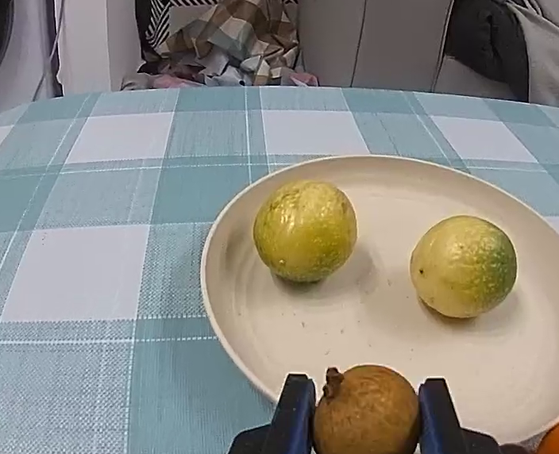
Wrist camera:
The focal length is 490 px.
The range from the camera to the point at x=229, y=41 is 1.36 meters.
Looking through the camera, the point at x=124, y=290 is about 0.24 meters away.
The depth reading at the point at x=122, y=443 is 0.17 meters.
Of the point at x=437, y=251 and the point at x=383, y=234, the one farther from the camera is the point at x=383, y=234.
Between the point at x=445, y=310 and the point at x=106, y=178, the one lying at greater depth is the point at x=106, y=178.
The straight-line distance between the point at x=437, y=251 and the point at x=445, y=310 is 0.03 meters.
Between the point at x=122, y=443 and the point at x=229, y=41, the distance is 1.34 meters.
